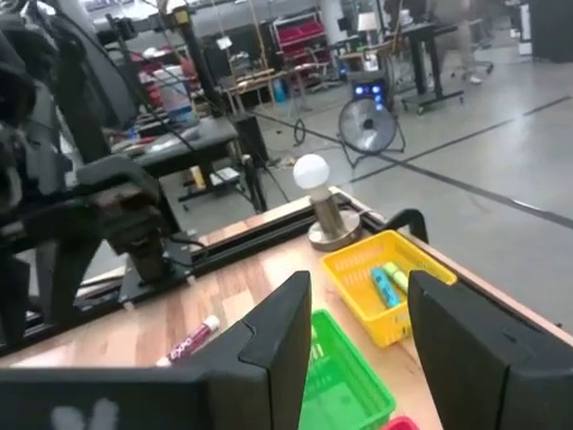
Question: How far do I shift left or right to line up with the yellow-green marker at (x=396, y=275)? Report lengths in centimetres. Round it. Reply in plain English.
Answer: The lateral shift required before the jaws line up with the yellow-green marker at (x=396, y=275) is 9 centimeters right.

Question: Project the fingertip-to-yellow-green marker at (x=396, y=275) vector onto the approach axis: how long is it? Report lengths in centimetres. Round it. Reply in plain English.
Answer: Projected onto the approach axis, the distance from the fingertips to the yellow-green marker at (x=396, y=275) comes to 36 centimeters.

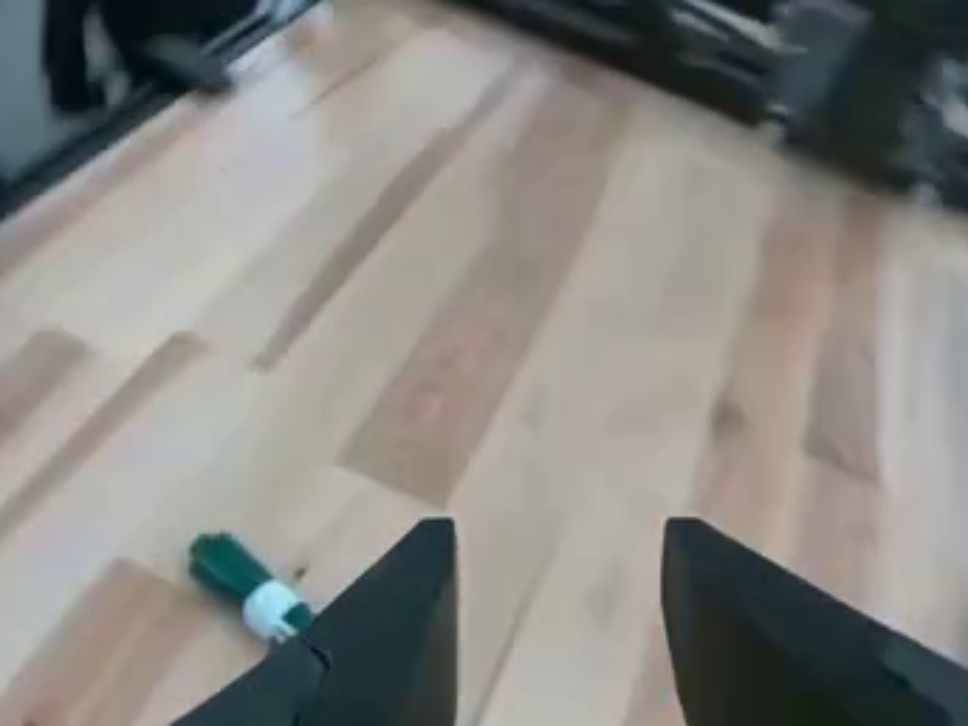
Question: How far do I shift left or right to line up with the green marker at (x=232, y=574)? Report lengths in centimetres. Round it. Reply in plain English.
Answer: The lateral shift required before the jaws line up with the green marker at (x=232, y=574) is 9 centimeters left.

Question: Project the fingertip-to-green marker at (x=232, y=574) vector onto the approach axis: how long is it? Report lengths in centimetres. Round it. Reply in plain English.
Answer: Projected onto the approach axis, the distance from the fingertips to the green marker at (x=232, y=574) comes to 16 centimeters.

